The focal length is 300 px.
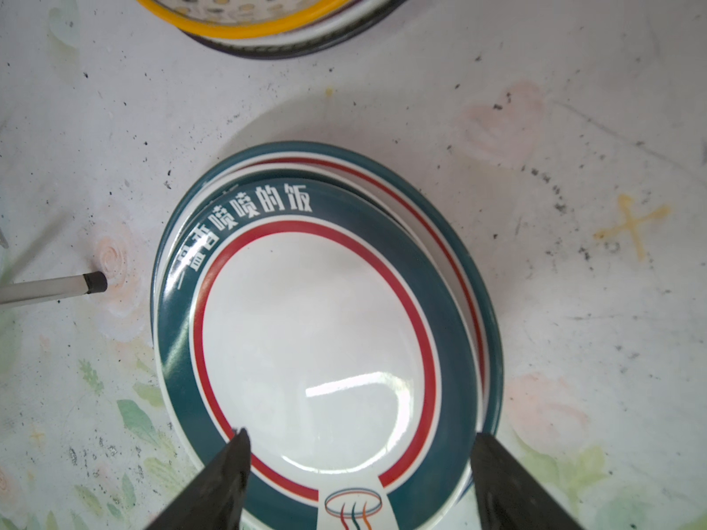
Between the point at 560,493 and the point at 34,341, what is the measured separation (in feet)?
1.460

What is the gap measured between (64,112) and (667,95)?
357 millimetres

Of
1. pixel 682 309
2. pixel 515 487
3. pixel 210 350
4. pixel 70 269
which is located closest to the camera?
pixel 515 487

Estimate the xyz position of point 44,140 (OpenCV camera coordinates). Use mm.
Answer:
(-241, -91, 245)

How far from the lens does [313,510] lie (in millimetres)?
160

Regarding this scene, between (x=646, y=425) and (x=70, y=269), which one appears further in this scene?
(x=70, y=269)

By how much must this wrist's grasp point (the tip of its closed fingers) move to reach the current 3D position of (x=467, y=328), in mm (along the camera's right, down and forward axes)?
(43, -32, 22)

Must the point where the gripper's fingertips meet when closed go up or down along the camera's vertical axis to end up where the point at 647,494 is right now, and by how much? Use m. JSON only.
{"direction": "down", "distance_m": 0.045}

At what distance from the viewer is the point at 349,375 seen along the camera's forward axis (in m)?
0.157

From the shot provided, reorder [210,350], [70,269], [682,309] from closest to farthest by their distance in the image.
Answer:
[682,309]
[210,350]
[70,269]

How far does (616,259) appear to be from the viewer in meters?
0.124

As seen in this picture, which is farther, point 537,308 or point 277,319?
point 277,319

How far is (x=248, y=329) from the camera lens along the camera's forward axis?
17.7cm

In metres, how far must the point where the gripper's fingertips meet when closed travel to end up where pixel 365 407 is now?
0.065

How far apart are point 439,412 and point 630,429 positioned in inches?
3.54

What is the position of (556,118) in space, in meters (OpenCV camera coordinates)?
(0.086, -0.058, 0.126)

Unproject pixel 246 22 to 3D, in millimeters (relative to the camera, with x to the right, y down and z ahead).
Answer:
(-37, -78, 108)

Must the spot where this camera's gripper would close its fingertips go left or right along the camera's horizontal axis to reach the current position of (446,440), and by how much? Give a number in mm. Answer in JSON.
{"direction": "right", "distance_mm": 39}

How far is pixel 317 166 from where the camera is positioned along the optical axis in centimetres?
13.3

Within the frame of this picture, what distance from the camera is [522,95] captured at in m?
0.130

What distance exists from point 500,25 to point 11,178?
384 mm

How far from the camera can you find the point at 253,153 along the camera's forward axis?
0.478ft

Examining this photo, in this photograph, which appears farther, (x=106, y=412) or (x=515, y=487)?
(x=106, y=412)

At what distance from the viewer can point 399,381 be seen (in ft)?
0.469

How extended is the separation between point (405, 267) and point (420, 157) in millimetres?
57

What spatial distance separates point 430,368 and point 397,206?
0.222 ft

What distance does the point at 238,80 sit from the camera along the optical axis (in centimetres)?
17.8
